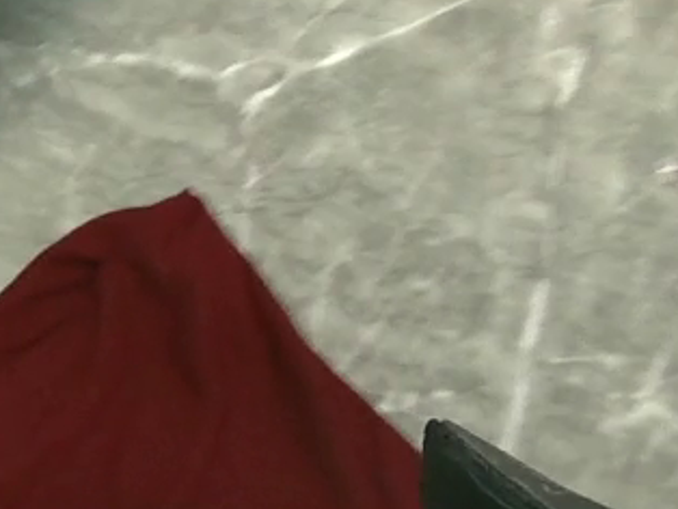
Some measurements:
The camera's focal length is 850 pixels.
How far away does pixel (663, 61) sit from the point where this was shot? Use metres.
Pixel (663, 61) sits about 0.421 m away.

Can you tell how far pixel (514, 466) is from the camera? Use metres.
I'd say 0.121 m.

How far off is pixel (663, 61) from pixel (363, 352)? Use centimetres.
Roughly 20.6 cm.

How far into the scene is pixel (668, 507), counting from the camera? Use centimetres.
It's roughly 36.6 cm from the lens.

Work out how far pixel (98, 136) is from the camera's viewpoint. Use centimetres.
Close to 31.4 cm.

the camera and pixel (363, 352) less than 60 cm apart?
yes

